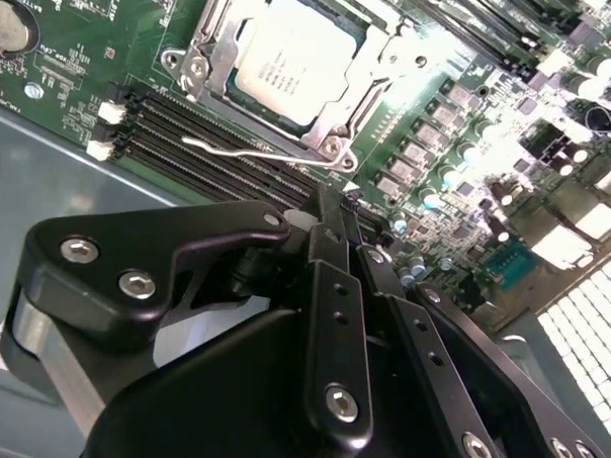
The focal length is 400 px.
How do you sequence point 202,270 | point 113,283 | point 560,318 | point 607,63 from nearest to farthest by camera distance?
point 113,283 < point 202,270 < point 607,63 < point 560,318

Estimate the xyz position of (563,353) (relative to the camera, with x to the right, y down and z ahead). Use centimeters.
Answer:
(11.6, 5.6, 17.9)

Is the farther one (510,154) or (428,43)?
(510,154)

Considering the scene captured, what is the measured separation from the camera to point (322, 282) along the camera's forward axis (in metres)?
0.091

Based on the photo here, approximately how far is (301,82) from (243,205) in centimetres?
8.7

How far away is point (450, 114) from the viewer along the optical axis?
17.8 cm

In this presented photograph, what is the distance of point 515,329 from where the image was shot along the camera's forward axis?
20.7 centimetres

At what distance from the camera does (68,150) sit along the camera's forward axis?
19.6 cm

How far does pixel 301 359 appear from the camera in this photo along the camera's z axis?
0.071 m

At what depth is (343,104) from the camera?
0.584 feet

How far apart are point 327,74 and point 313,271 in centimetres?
10.8

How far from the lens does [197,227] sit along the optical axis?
0.091m

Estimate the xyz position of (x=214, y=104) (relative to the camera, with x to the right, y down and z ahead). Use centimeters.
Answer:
(-4.2, -5.8, 18.5)

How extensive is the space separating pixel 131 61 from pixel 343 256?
5.45 inches

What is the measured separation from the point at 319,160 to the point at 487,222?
97 millimetres

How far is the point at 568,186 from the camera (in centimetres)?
19.6

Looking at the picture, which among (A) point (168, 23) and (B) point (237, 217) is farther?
(A) point (168, 23)

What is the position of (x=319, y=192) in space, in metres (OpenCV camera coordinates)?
(0.005, -0.013, 0.149)

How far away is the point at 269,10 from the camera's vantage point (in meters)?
0.158

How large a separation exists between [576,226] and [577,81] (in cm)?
6.4

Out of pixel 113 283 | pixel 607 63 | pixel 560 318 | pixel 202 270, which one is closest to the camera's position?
pixel 113 283

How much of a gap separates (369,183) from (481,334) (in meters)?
0.111

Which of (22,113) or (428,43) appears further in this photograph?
(22,113)
